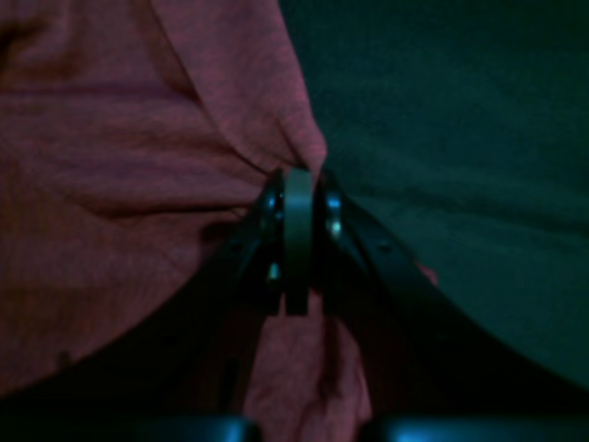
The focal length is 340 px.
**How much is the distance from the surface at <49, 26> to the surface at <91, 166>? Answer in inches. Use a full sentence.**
In the real scene, the surface at <49, 26> and the surface at <91, 166> are separated by 2.1 inches, point to point.

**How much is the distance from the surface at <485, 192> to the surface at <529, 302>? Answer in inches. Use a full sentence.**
In the real scene, the surface at <485, 192> and the surface at <529, 302> are separated by 2.7 inches, point to point.

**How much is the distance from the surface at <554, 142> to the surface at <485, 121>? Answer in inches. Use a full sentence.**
In the real scene, the surface at <554, 142> and the surface at <485, 121> are separated by 1.7 inches, point to point.

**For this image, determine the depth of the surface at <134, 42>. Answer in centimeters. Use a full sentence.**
The surface at <134, 42> is at a depth of 13.5 centimeters.

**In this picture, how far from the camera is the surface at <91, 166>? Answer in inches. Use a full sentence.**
The range from the camera to the surface at <91, 166> is 5.3 inches.

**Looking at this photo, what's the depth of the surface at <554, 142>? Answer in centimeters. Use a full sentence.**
The distance between the lens and the surface at <554, 142> is 17.1 centimeters.

